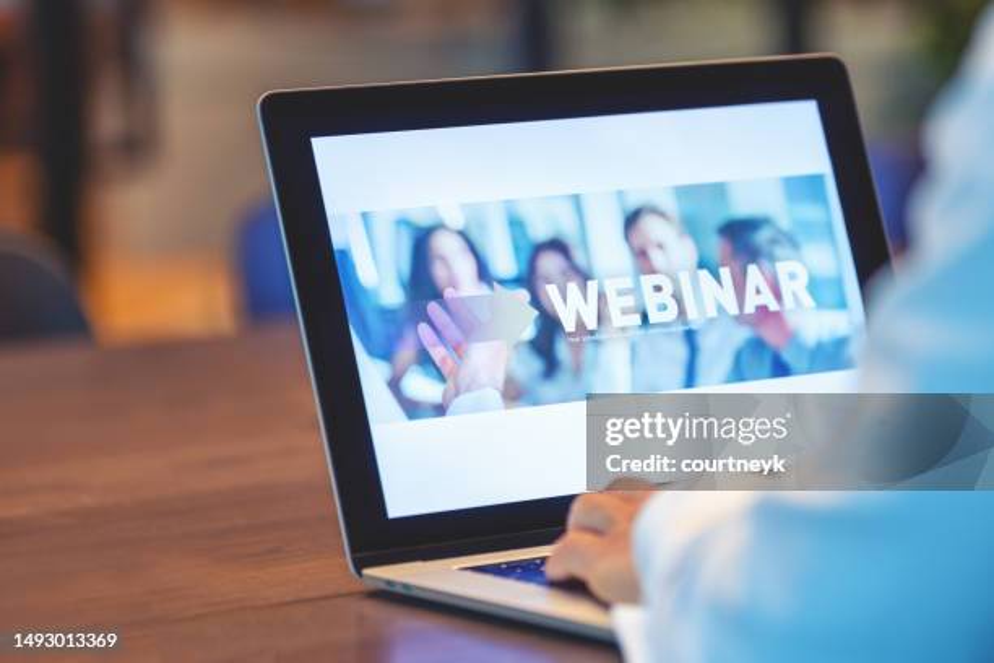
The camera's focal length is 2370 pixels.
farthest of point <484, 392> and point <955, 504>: point <484, 392>
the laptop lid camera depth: 124.8 cm
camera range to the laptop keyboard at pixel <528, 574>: 116.2 cm
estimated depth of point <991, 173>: 86.9 cm
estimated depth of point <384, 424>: 119.8 cm
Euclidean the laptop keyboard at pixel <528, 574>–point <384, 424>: 10.8 cm
